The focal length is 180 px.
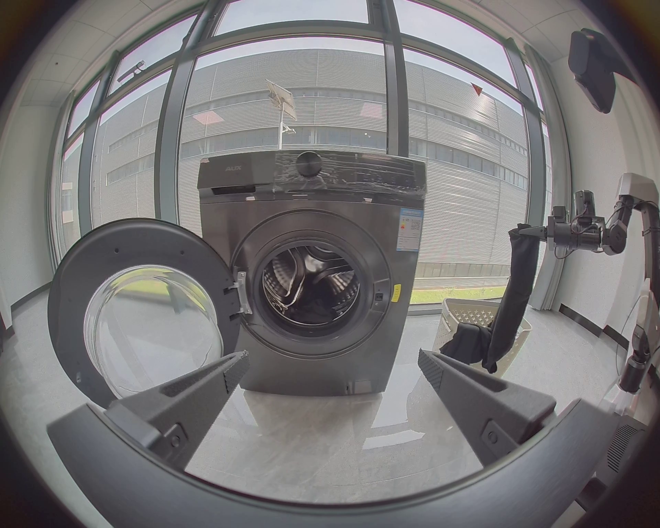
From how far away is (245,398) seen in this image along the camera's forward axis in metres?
0.563

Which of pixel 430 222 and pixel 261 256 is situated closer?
pixel 261 256

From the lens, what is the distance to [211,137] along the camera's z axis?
0.848 metres

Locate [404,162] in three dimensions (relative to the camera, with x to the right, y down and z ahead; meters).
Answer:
(0.184, -0.253, 0.388)

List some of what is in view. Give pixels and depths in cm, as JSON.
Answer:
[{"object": "drum", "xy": [311, 291], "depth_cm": 51.9}]

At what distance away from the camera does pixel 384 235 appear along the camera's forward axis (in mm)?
437

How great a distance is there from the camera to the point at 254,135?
0.868 metres

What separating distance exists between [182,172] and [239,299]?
110.7 centimetres

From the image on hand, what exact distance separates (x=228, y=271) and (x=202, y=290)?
0.087m

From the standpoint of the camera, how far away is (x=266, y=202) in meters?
0.397

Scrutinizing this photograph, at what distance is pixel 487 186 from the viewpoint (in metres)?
1.007

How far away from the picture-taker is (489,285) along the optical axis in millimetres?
1270

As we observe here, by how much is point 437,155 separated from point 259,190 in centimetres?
114.1

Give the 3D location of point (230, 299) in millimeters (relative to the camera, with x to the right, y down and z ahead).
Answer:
(-258, 93, 426)

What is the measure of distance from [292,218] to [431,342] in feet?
3.337

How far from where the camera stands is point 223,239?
418 mm

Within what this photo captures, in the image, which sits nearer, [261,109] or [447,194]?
[261,109]

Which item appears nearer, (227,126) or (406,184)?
(406,184)
